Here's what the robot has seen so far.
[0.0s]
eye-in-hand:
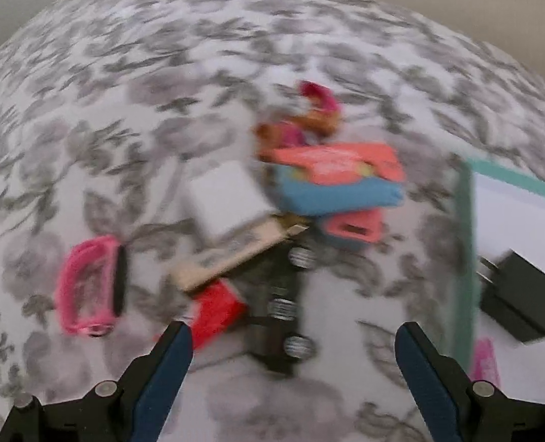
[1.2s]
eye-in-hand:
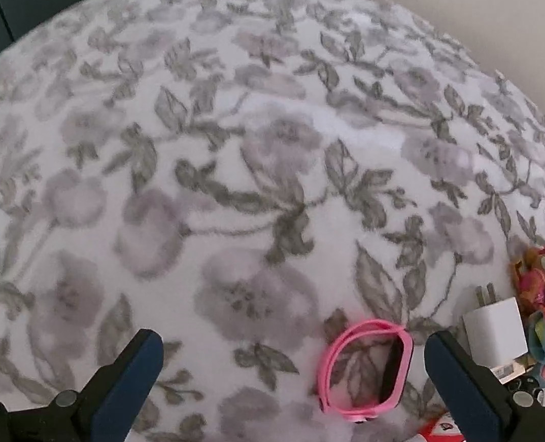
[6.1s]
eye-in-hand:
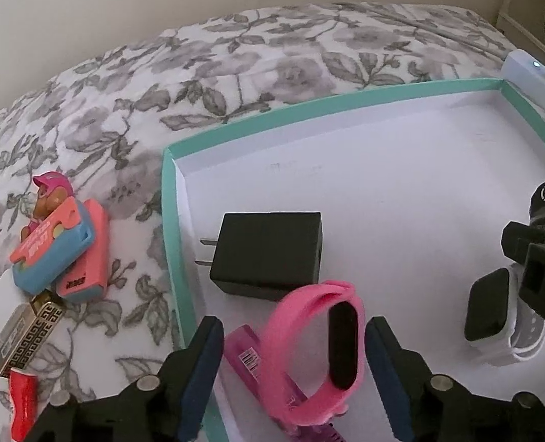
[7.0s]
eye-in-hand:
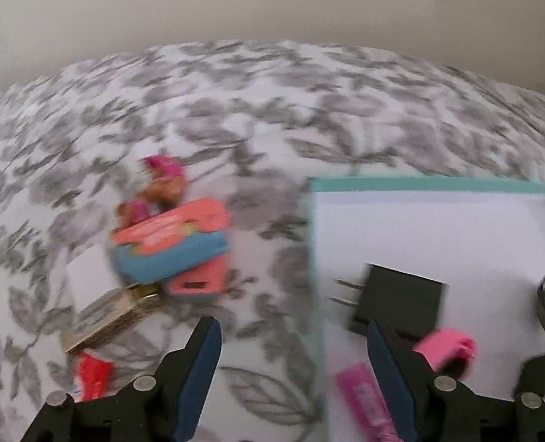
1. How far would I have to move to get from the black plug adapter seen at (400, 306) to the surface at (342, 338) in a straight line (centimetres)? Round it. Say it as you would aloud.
four centimetres
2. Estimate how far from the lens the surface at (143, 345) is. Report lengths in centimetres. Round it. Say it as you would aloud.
eighteen centimetres
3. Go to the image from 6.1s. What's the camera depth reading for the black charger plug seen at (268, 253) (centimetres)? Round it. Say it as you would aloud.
fifteen centimetres
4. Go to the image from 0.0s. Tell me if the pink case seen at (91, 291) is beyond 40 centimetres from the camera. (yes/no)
no
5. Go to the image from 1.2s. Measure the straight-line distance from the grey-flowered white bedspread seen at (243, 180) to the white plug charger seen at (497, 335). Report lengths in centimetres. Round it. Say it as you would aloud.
twenty centimetres
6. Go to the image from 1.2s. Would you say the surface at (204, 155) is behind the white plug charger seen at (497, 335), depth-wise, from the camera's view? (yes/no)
yes
